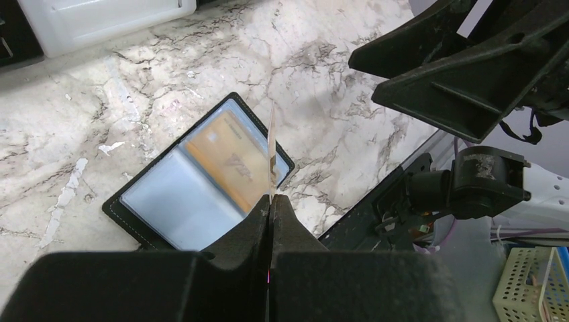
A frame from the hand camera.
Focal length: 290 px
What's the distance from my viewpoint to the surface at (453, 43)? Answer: Estimated at 23.5 centimeters.
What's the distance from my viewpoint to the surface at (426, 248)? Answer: Estimated at 48.3 centimeters.
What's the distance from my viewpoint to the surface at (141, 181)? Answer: Estimated at 22.4 centimeters.
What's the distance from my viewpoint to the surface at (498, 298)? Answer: Estimated at 61.6 centimeters.
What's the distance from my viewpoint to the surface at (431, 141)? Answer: Estimated at 55.5 centimeters.
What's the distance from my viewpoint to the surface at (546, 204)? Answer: Estimated at 34.3 centimeters.
